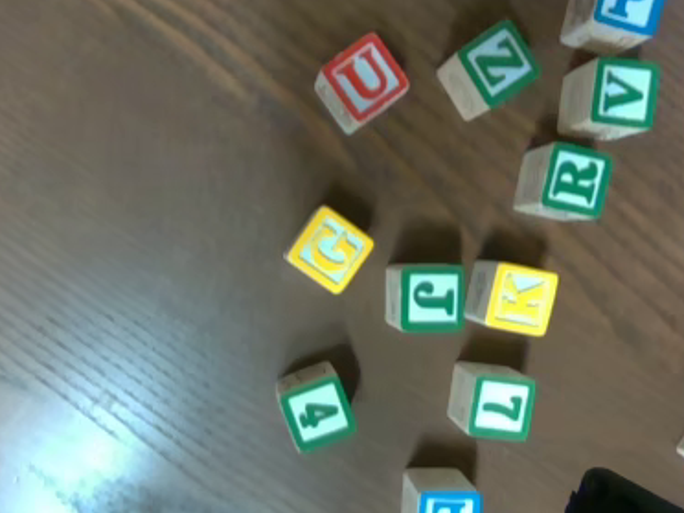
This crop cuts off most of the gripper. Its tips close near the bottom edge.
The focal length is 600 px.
The approach depth from the fingertips to the red-faced block at [363, 81] is about 209 mm.
Depth aside, aligning with the red-faced block at [363, 81] needs a move of 39 mm to the right and 40 mm up.
Laterally, the yellow block at [521, 293] lies away from the gripper tips by 114 mm to the right.
